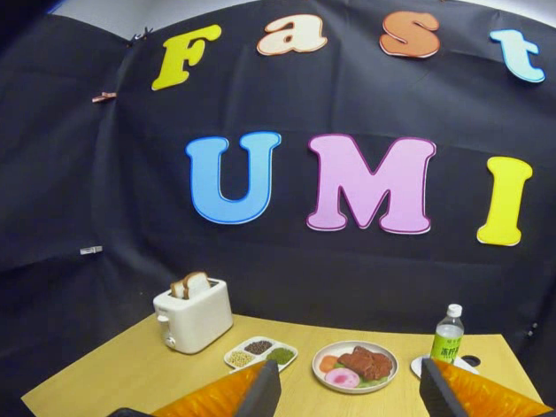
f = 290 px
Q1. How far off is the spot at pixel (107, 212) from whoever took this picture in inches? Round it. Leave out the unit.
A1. 42

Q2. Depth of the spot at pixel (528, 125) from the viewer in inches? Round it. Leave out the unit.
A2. 22

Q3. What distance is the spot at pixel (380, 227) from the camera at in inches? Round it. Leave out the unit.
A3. 29

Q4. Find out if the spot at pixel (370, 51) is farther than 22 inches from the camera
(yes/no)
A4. Yes

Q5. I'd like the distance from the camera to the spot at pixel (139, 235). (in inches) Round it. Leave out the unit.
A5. 42

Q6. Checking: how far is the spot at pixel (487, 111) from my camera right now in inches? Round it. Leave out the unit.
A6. 24

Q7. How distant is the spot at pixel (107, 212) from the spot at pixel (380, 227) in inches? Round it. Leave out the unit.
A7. 41

